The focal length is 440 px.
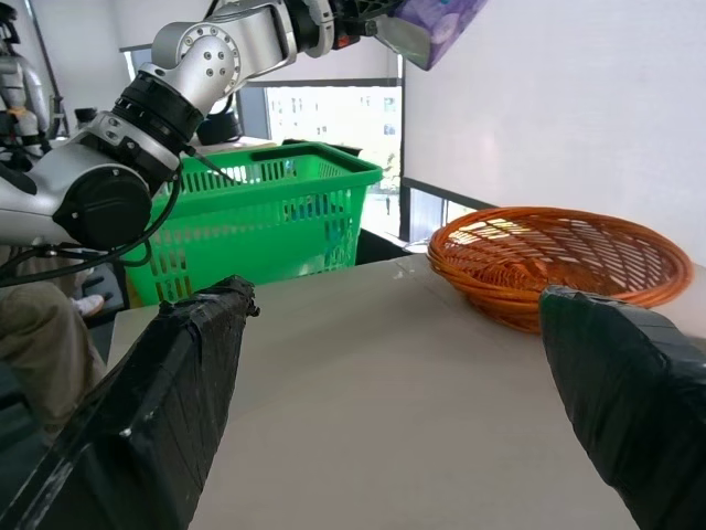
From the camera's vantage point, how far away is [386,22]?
0.37 meters

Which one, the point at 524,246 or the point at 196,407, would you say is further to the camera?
the point at 524,246

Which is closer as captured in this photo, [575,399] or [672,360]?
[672,360]

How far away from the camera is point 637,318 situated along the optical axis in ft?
0.24

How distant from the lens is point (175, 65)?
328mm

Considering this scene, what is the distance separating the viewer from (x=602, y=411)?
75 mm

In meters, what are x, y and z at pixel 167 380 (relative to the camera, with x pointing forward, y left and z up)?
(0.060, 0.025, -0.016)

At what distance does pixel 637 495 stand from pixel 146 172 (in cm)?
35.1

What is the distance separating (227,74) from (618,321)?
13.61 inches

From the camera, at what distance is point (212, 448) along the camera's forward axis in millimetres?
78

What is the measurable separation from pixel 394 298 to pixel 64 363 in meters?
0.83

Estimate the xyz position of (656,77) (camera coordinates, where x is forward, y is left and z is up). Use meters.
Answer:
(0.742, -0.537, 0.324)

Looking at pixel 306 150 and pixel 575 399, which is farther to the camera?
pixel 306 150

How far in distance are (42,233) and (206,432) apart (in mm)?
298

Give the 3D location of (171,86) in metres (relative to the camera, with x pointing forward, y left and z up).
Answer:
(0.328, 0.133, 0.136)

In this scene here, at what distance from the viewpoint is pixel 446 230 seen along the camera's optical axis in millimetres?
589

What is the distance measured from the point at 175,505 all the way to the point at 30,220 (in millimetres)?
305

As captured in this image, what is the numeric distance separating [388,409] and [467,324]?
6.31 inches

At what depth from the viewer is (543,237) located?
60.1cm

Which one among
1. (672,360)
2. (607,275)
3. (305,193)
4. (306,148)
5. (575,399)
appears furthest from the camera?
(306,148)

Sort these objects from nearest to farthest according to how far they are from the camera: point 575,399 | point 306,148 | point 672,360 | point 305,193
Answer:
point 672,360 → point 575,399 → point 305,193 → point 306,148

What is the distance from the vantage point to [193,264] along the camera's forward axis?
621 millimetres

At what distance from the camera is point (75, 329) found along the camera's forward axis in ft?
3.21
